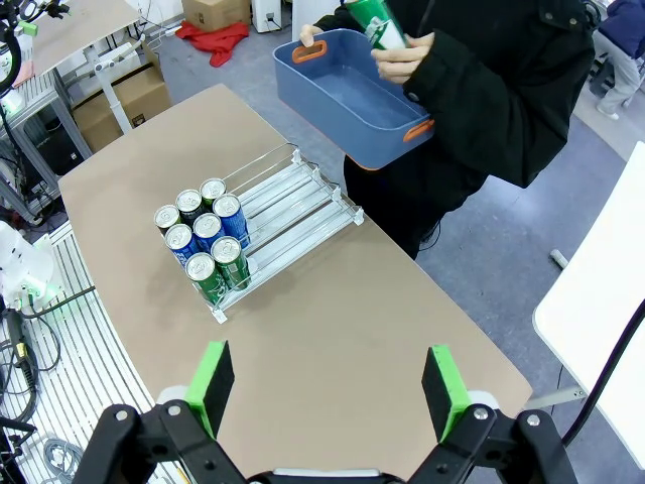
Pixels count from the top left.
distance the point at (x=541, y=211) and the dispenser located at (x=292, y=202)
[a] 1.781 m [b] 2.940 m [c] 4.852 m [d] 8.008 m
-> [a] 1.781 m
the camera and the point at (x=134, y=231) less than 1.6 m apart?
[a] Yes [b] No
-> [a] Yes
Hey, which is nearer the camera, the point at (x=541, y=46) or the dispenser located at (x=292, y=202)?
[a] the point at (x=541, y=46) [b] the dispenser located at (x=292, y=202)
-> [a] the point at (x=541, y=46)
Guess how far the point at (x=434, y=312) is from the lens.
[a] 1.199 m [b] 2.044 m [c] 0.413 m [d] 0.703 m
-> [d] 0.703 m
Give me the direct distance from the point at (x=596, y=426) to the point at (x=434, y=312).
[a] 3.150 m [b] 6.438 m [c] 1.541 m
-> [c] 1.541 m
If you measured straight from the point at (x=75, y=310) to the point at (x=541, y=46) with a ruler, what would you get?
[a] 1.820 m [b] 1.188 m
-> [b] 1.188 m
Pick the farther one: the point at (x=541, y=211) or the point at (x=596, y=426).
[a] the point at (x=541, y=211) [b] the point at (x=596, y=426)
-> [a] the point at (x=541, y=211)
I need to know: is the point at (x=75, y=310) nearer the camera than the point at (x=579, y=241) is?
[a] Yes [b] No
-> [a] Yes
